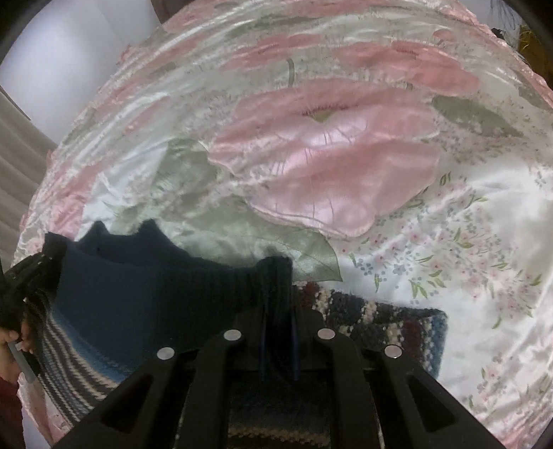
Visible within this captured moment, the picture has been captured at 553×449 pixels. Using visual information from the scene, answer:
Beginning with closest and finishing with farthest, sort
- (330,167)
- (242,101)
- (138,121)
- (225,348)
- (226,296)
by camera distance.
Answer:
(225,348) < (226,296) < (330,167) < (242,101) < (138,121)

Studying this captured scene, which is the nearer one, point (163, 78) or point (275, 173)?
point (275, 173)

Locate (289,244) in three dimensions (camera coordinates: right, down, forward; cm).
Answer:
(0.9, 1.3, 14.4)

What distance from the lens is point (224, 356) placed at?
0.195 ft

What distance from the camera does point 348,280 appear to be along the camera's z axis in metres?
0.123

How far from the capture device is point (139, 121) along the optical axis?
0.292 m

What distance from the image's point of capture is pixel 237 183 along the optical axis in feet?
0.589

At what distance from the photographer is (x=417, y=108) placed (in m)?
0.157

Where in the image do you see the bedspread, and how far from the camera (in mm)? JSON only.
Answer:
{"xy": [455, 244], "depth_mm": 106}

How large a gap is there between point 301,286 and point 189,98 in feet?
1.016

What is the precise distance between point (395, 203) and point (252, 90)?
217 millimetres

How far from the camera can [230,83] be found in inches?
10.20

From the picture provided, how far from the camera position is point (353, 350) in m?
0.061

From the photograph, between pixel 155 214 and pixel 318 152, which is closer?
pixel 318 152

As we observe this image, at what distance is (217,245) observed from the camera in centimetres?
16.0

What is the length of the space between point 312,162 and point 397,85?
0.151 meters

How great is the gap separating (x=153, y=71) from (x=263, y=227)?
576mm

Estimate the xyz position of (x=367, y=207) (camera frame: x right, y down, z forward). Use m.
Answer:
(0.061, -0.012, 0.137)
